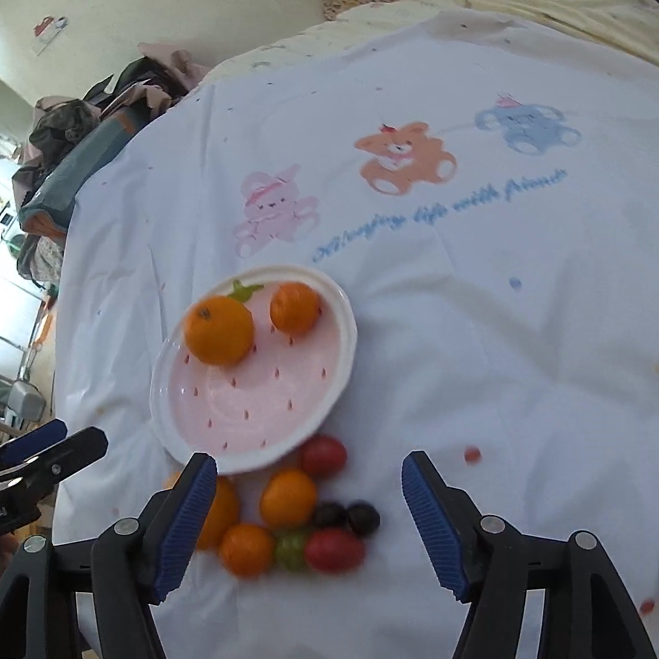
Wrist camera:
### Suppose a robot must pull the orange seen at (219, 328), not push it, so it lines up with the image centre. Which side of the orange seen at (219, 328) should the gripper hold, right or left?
right

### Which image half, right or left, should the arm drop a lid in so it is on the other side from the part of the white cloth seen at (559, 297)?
left

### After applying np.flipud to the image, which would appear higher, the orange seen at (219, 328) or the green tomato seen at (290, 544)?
the green tomato

